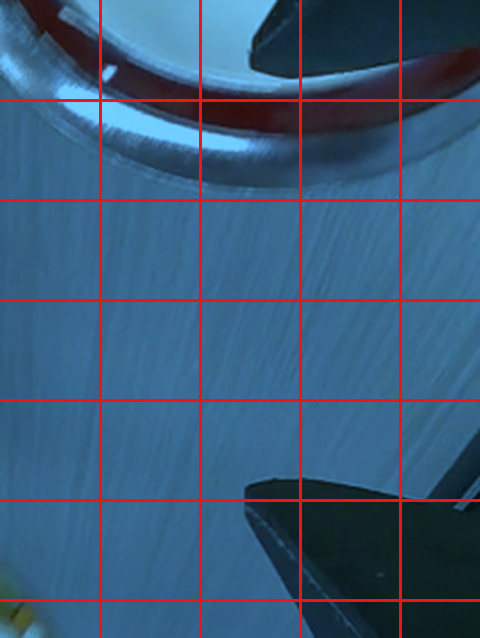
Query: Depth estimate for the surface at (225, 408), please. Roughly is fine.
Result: Roughly 537 millimetres.
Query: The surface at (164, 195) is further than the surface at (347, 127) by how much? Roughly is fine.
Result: Roughly 70 millimetres.
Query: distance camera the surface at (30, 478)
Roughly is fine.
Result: Roughly 606 millimetres.
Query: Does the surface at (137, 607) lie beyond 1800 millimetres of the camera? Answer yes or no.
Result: No.
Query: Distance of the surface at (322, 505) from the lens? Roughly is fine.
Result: Roughly 136 millimetres.
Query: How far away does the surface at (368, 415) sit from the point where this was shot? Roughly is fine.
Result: Roughly 536 millimetres.
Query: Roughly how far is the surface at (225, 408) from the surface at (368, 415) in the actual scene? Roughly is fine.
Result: Roughly 84 millimetres.
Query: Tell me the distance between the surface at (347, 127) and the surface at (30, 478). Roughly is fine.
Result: Roughly 371 millimetres.
